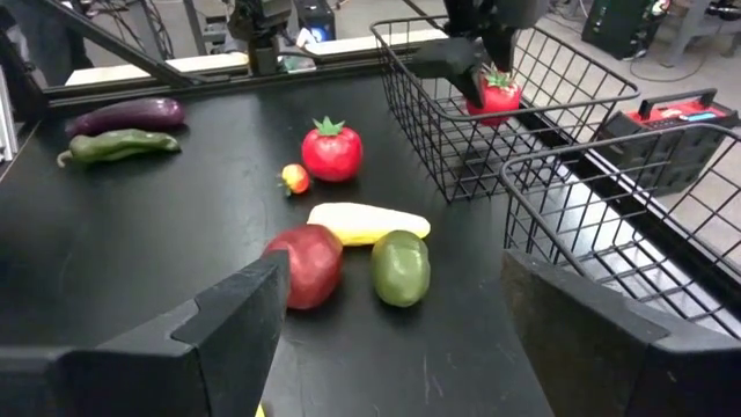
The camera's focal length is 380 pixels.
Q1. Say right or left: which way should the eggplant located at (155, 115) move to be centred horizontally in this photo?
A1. Right.

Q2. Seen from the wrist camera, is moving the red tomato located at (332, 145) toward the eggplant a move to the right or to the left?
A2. Left.

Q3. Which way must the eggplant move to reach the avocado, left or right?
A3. Right.

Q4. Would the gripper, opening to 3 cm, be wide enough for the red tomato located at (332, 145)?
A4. No.

